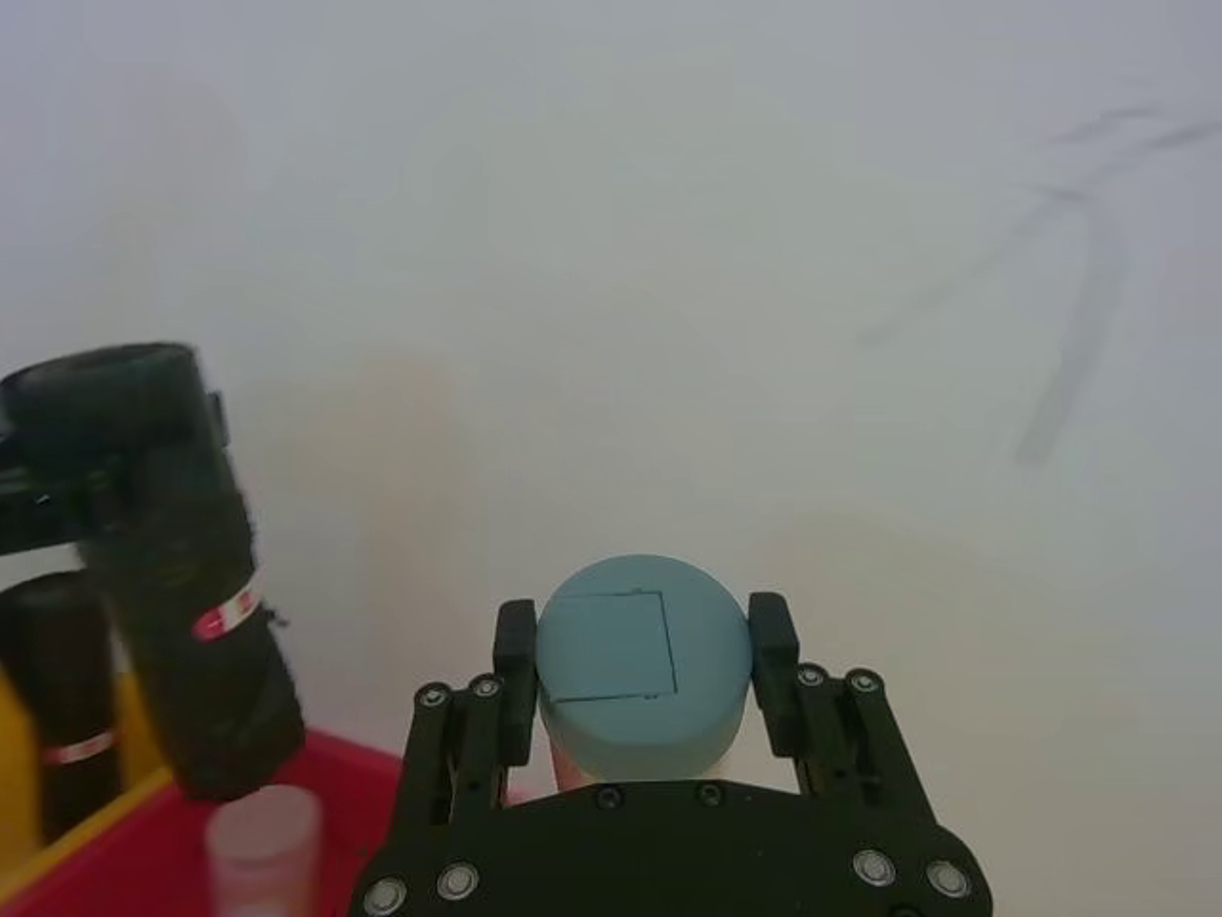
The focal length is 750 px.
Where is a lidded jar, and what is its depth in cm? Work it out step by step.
Location: (640, 673)
Edge pixels: (539, 667), (751, 667)
Size in the image = 751 - 539 = 212 px
Real size ~ 4.4 cm
Depth = focal length * real size / size in the image = 750 * 4.4 / 212 = 15.6 cm
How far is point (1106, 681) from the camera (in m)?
0.330
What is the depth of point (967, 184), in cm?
30.7
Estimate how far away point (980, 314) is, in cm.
31.5
